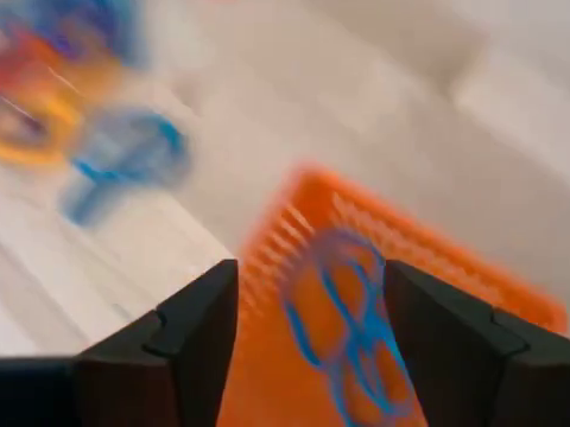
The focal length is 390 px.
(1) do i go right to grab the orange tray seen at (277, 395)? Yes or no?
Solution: no
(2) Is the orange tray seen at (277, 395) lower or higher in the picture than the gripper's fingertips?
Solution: In the picture, the orange tray seen at (277, 395) appears lower than the gripper's fingertips.
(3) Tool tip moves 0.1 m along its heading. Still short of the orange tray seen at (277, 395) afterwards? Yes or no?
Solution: no
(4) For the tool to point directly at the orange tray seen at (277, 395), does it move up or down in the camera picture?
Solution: Head down to aim at the orange tray seen at (277, 395).
